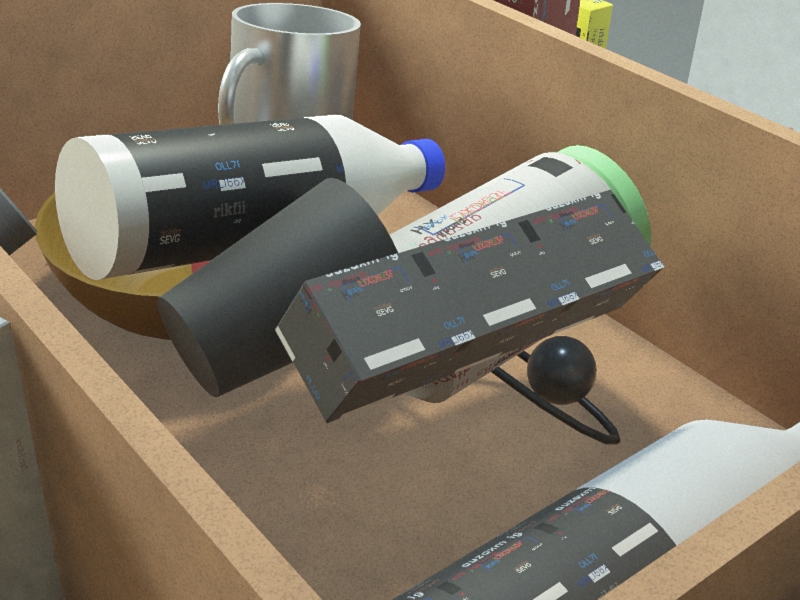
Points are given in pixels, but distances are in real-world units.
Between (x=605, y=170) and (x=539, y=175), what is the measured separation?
37mm

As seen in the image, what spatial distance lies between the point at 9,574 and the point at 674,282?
41.1cm

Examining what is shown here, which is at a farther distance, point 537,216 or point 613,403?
point 613,403

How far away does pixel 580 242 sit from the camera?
1.649ft

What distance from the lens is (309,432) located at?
2.032 feet

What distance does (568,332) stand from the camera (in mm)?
711

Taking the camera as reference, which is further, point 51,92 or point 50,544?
point 51,92

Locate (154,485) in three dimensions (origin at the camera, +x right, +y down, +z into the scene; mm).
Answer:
(-79, 60, 354)

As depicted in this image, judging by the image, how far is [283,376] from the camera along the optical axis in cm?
66.0

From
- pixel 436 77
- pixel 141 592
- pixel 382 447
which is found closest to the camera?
pixel 141 592

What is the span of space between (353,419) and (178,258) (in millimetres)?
161

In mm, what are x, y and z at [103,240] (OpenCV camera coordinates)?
(-135, -27, 500)

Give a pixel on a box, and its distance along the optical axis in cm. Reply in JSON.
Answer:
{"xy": [461, 301], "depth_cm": 45.5}

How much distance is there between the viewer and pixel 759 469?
19.08 inches

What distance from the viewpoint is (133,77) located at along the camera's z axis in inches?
31.30

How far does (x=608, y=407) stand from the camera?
2.131ft

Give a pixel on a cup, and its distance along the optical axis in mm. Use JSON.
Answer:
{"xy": [263, 284], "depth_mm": 480}

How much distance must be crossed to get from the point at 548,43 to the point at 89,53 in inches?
12.57

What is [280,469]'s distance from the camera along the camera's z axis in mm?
594
